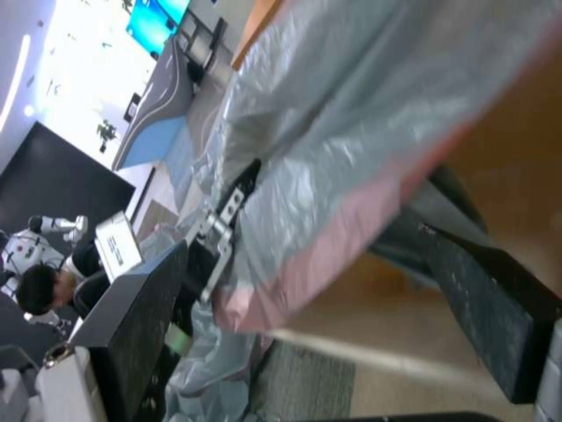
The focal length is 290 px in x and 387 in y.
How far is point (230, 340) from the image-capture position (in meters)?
0.711

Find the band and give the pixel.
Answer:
(328, 246)
